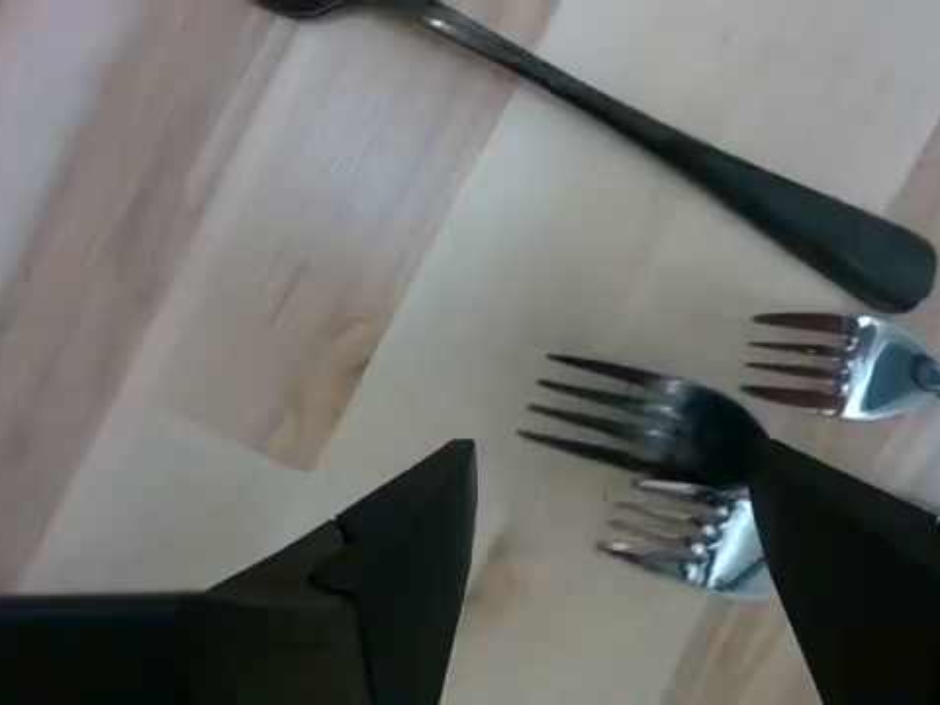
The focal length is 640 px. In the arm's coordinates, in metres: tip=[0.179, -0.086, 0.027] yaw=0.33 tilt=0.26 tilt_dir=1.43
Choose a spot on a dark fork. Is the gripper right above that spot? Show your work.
Dark fork: pixel (639, 416)
Going straight down, the gripper lands at: (584, 425)
Offset right in the picture ≈ 0.013 m
Offset up in the picture ≈ 0.002 m
Picture right, in the arm's axes = (cos(yaw), sin(yaw)) = (cos(0.33), sin(0.33)) = (0.946, 0.324)
Picture up, in the arm's axes = (-sin(yaw), cos(yaw)) = (-0.324, 0.946)
Move = offset right · picture right + offset up · picture up = 0.013 · (0.946, 0.324) + 0.002 · (-0.324, 0.946) = (0.012, 0.006) m
Target = tip + move = (0.179, -0.086) + (0.012, 0.006) = (0.191, -0.080) m
Distance to move = √(0.012² + 0.006²) = 0.013 m
Lined up (within 0.02 m)? 0.013 < 0.02, so yes
